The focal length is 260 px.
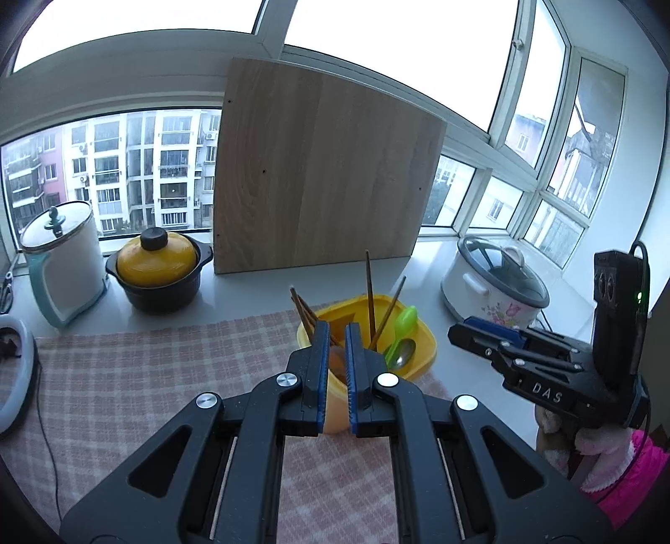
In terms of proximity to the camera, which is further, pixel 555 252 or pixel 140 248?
pixel 555 252

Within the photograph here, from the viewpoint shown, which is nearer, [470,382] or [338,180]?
[470,382]

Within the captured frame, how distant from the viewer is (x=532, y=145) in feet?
3.319

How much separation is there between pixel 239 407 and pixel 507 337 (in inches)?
8.11

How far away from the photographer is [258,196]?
0.453m

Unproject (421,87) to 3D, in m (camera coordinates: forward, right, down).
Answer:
(0.598, 0.252, -0.522)

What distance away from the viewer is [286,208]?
49.4 centimetres

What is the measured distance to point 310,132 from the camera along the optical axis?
0.440m

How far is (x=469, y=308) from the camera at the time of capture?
491mm

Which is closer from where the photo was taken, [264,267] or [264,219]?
[264,219]

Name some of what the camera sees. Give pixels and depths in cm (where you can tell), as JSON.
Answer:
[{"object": "large wooden board", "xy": [323, 176], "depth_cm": 50.0}, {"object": "yellow-lidded black pot", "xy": [157, 268], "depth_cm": 32.5}, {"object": "white jug", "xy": [63, 272]}, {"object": "metal spoon", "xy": [403, 354], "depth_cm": 29.2}, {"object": "ring light", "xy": [13, 377]}, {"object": "green spoon", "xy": [404, 324], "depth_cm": 29.7}]

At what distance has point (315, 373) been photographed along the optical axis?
8.3 centimetres

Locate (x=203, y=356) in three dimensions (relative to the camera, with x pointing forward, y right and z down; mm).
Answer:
(325, -194, 135)

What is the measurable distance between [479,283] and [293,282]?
380 millimetres

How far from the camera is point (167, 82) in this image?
28.4cm

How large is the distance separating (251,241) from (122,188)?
13.09 inches

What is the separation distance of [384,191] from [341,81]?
280 millimetres

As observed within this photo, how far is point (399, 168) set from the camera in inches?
23.01
